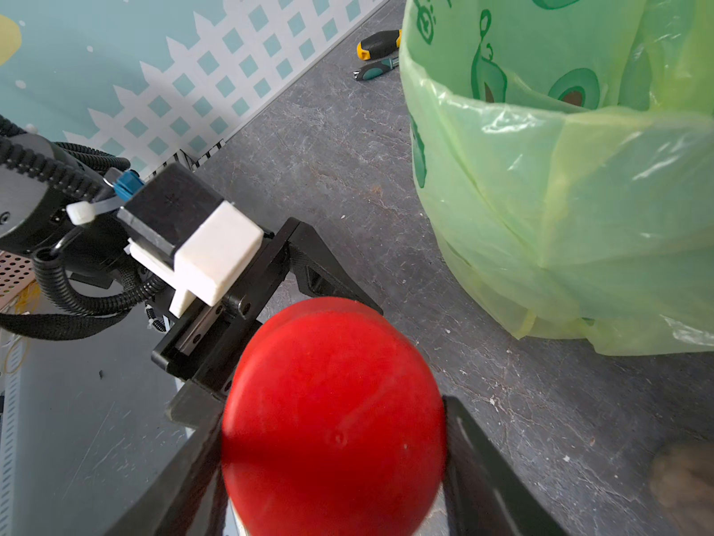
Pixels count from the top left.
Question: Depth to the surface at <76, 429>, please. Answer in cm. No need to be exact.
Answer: about 44 cm

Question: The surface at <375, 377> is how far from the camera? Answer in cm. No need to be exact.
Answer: about 8 cm

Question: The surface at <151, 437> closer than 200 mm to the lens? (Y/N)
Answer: N

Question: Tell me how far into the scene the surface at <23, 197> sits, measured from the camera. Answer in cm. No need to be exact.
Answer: about 13 cm

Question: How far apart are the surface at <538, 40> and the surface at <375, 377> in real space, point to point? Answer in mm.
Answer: about 273 mm

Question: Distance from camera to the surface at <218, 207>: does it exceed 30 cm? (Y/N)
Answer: N

